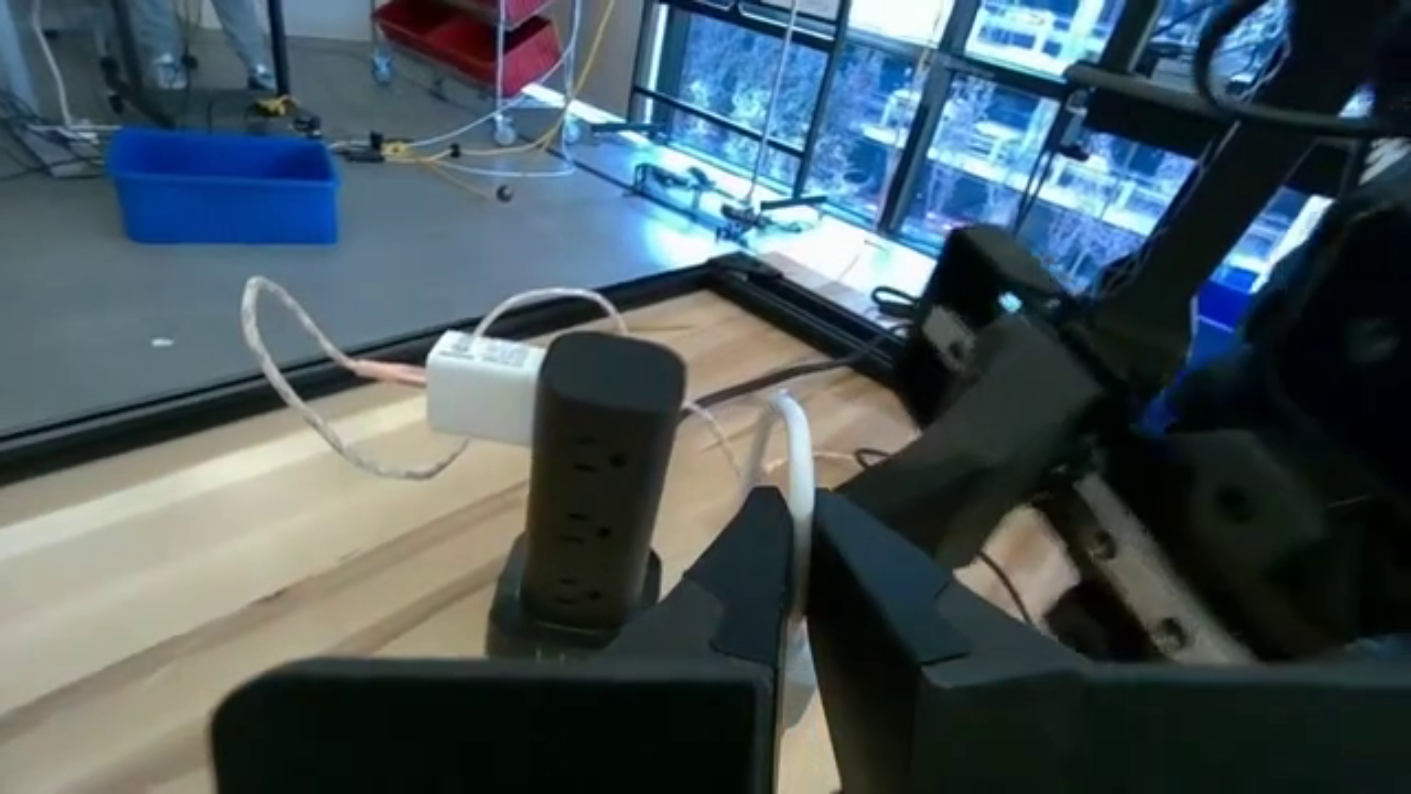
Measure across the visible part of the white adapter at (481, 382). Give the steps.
Real size ≈ 4.4 cm
Opposite edges: (472, 438), (489, 338)
Size in pixels = √((489 - 472)² + (438 - 338)²) = 101 px
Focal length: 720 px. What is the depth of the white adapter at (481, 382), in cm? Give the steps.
Distance = focal length · real size / size in pixels = 720 · 4.4 / 101 = 31.4 cm
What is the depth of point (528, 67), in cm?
376.4
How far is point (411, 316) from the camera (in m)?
2.226
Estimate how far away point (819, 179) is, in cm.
365.4
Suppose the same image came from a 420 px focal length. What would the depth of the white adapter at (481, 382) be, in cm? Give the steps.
Distance = focal length · real size / size in pixels = 420 · 4.4 / 101 = 18.3 cm
